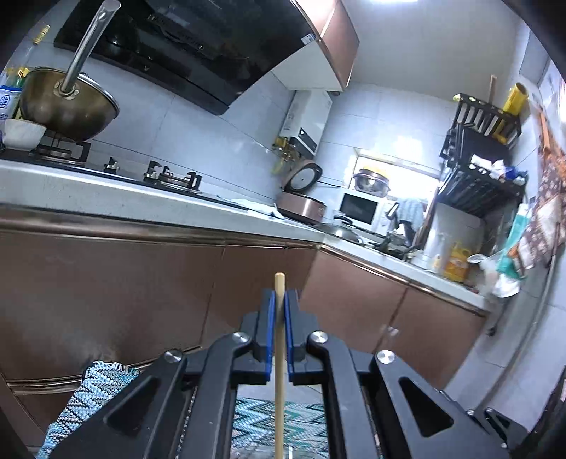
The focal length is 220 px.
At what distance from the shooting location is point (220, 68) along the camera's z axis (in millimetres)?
646

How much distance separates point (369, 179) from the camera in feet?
4.59

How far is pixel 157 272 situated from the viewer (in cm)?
35.2

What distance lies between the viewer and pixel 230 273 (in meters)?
0.54

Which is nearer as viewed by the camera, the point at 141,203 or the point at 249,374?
the point at 249,374

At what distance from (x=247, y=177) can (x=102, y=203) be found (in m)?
1.08

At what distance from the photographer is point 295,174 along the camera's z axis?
4.635 ft

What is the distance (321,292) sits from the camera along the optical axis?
0.98m

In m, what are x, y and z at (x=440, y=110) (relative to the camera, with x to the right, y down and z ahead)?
(1.272, -1.012, 1.138)

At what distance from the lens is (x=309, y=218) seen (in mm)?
1358

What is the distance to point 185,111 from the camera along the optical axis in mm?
773

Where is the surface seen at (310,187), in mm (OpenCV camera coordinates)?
(229, -387, 1621)

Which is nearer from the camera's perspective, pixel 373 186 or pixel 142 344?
pixel 142 344

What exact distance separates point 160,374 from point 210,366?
1.8 cm

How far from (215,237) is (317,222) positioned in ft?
3.33

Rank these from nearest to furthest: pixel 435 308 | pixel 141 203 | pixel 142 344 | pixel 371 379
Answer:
1. pixel 371 379
2. pixel 141 203
3. pixel 142 344
4. pixel 435 308

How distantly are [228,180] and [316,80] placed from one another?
0.80m

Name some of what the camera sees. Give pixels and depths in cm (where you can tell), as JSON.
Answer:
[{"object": "wooden chopstick", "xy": [278, 371], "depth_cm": 12.7}, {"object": "wok", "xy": [67, 102]}, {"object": "white counter", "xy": [106, 194], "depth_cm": 22.5}]
